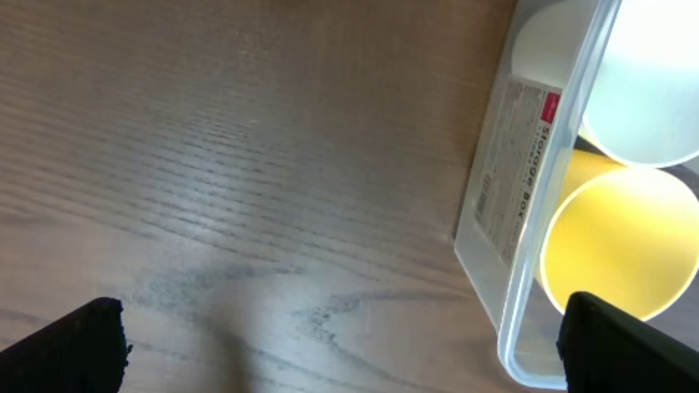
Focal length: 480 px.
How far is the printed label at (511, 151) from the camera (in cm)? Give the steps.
Actual span ≈ 7.8 cm
Endpoints: (489, 239), (530, 83)
Span in the image = √((530 − 489)² + (239 − 83)²) = 161 px
Distance from the camera = focal length × actual span / span in the image = 480 × 7.8 / 161 = 23.3 cm
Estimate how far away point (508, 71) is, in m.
0.257
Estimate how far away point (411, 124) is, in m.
0.273
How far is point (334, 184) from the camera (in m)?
0.278
